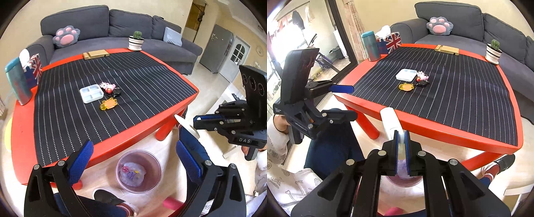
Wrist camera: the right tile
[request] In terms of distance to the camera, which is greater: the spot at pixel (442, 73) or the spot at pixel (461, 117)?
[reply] the spot at pixel (442, 73)
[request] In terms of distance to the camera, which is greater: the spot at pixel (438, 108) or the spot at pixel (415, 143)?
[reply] the spot at pixel (438, 108)
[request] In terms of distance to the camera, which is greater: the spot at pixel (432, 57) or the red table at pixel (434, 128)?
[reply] the spot at pixel (432, 57)
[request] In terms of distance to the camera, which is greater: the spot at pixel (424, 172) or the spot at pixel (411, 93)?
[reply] the spot at pixel (411, 93)
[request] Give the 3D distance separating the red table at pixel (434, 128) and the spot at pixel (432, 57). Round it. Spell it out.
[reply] fourteen inches
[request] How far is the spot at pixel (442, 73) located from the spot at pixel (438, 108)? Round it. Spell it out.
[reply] six inches
